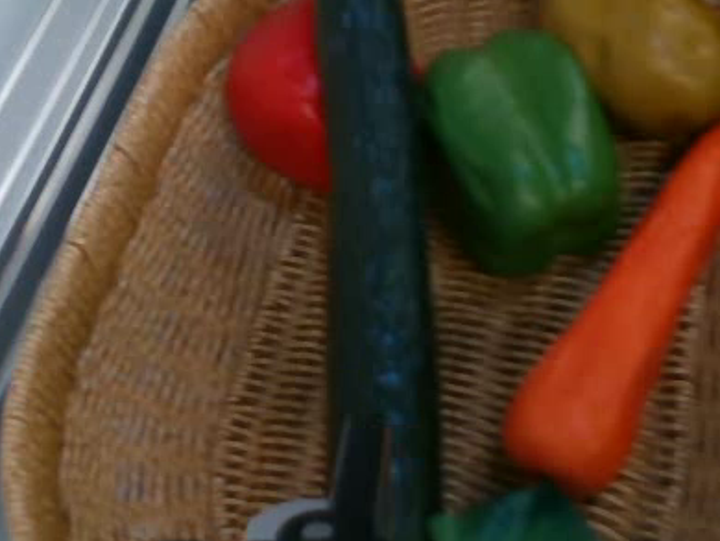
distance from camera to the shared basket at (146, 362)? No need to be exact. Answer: The camera is 42 cm from the shared basket at (146, 362).
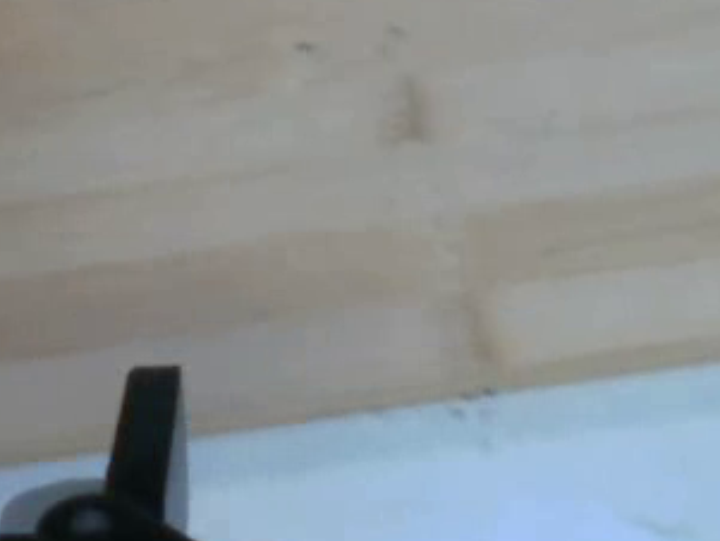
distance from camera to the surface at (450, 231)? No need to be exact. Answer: The camera is 42 cm from the surface at (450, 231).
